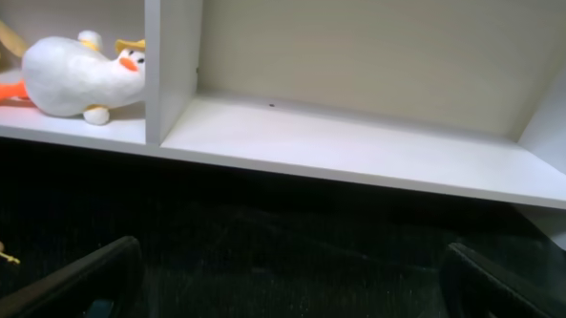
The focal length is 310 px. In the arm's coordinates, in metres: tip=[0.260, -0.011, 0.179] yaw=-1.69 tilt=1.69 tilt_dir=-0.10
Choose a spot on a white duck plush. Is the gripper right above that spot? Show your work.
White duck plush: pixel (78, 74)
Spot straight below the gripper: below the picture
Error right in the picture ≈ -0.202 m
Error up in the picture ≈ 0.187 m
Picture right, in the arm's axes = (cos(yaw), sin(yaw)) = (cos(-1.69), sin(-1.69)) = (-0.119, -0.993)
Picture up, in the arm's axes = (-sin(yaw), cos(yaw)) = (0.993, -0.119)
Move = error right × picture right + error up × picture up = -0.202 × (-0.119, -0.993) + 0.187 × (0.993, -0.119) = (0.210, 0.178) m
New position = tip + move = (0.260, -0.011) + (0.210, 0.178) = (0.470, 0.167) m
Length of the move = √(0.210² + 0.178²) = 0.275 m
Lined up (within 0.02 m)? 0.275 ≥ 0.02, so no
